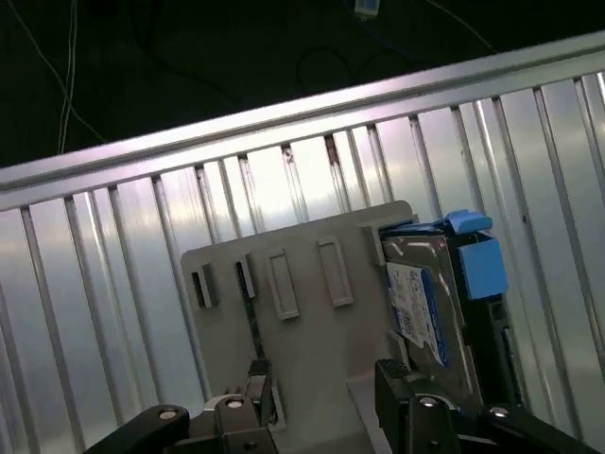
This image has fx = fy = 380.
Depth estimate for the disk at pixel (424,293), please. Report lengths in inches. A rough figure will do. Tell me briefly. -> I'd say 9 in.
The surface at (121,38) or the surface at (89,271), which one's closer? Tell me briefly. -> Looks like the surface at (89,271).
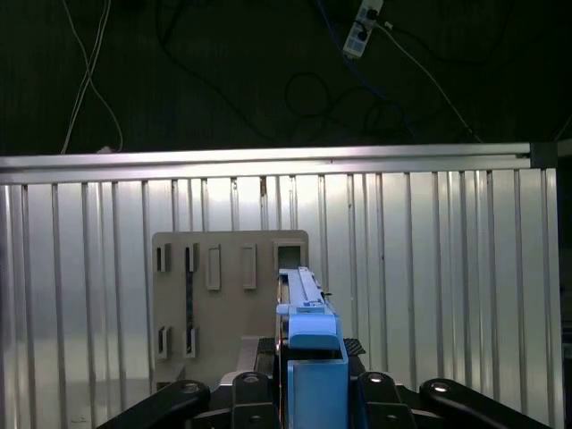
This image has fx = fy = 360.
Depth estimate for the surface at (223,278), please. Report lengths in inches. A rough figure will do. Tell me briefly. -> I'd say 19 in.
The disk at pixel (308,358) or the surface at (162,304), which one's closer? Tell me briefly. -> Looks like the disk at pixel (308,358).
